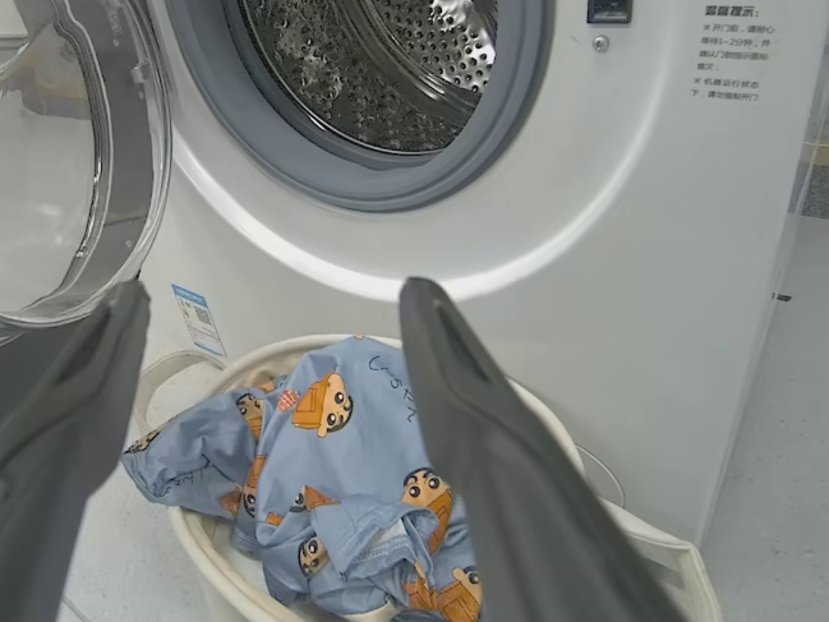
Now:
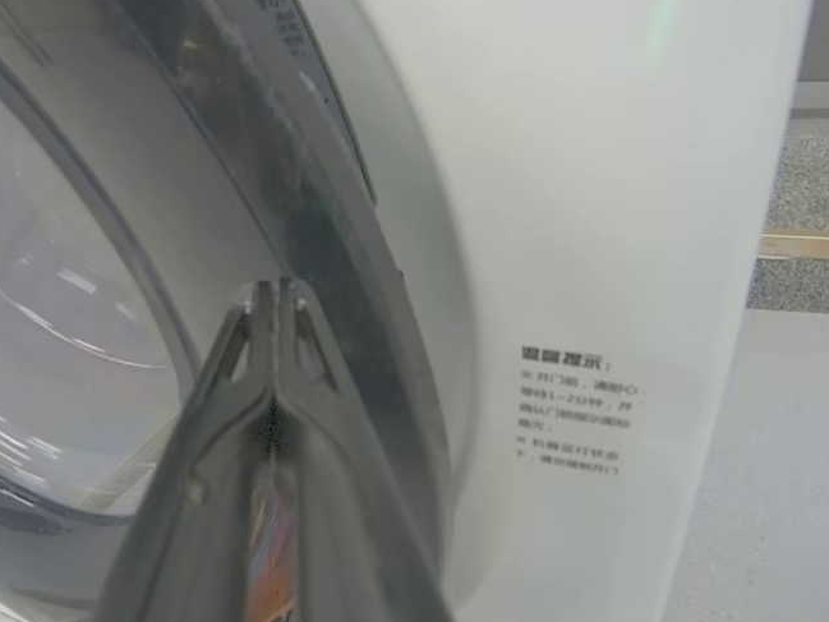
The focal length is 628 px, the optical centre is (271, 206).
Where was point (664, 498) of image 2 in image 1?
[808, 109]
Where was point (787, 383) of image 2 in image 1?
out of view
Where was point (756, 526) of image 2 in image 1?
out of view
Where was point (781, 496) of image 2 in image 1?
out of view
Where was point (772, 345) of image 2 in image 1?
out of view
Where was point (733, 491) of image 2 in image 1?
out of view
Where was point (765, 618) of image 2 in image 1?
out of view
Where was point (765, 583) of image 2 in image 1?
out of view
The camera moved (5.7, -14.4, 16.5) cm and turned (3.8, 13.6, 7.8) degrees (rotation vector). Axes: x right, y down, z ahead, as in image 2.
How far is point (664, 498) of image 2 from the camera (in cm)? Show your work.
Match in image 1: (808, 109)
Lens distortion: too large to triangulate
Depth by eye ≈ 18.5 cm
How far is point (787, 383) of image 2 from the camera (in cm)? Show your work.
Match in image 1: out of view, so can't triangulate
Depth by eye ≈ 69.6 cm
